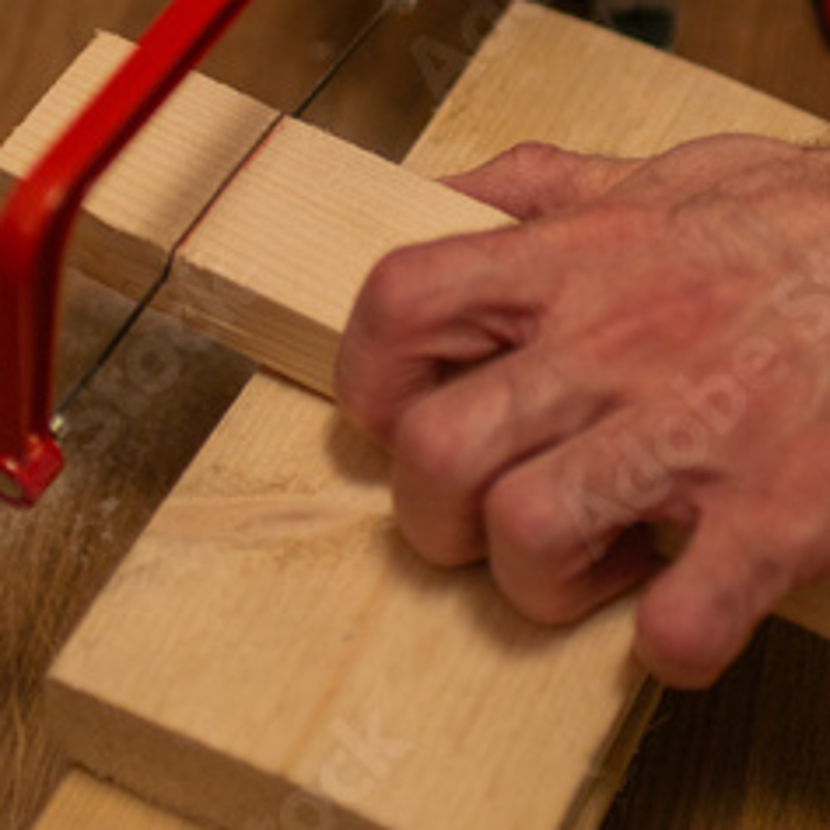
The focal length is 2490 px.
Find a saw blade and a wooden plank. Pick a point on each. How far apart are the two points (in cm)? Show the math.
Saw blade: pixel (386, 8), depth ≈ 57.7 cm
Wooden plank: pixel (250, 229), depth ≈ 52.7 cm
Difference in the image plane ≈ 5.8 cm
Depth difference = 57.7 - 52.7 = 5.0 cm
Total distance = √(difference in the image plane² + depth difference²) = √(5.8² + 5.0²) = 7.7 cm
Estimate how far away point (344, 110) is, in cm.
68.2
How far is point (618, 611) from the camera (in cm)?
49.3
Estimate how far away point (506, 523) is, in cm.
47.2
